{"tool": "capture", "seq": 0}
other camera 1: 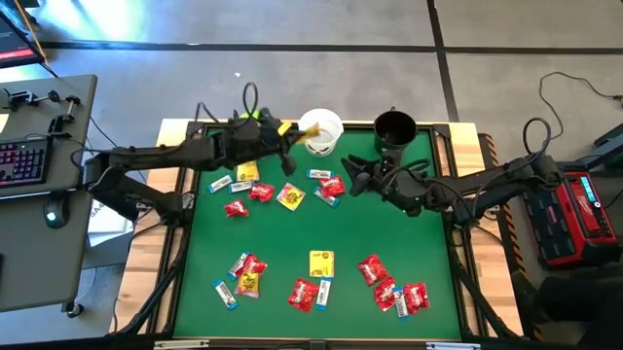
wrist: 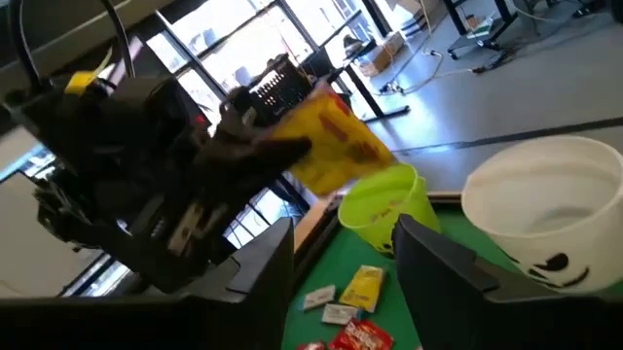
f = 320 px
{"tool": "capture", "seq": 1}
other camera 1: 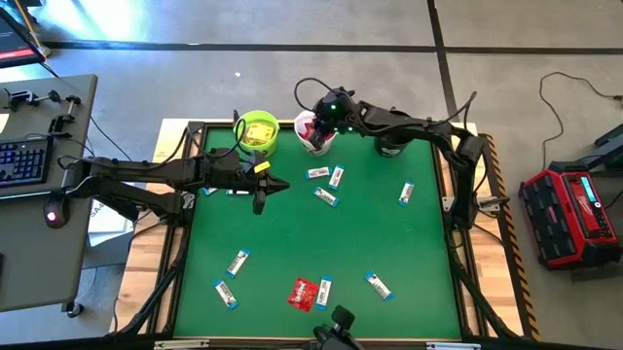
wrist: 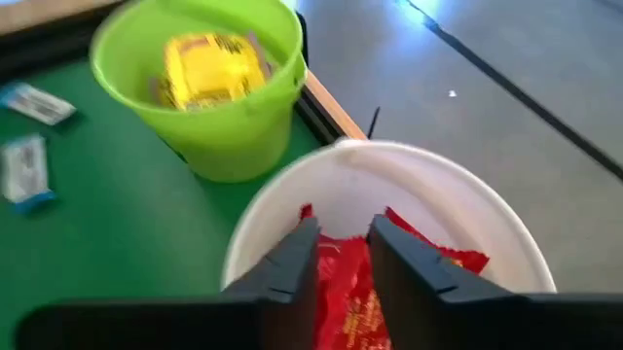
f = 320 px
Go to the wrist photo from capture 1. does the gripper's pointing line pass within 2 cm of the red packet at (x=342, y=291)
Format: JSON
{"result": false}

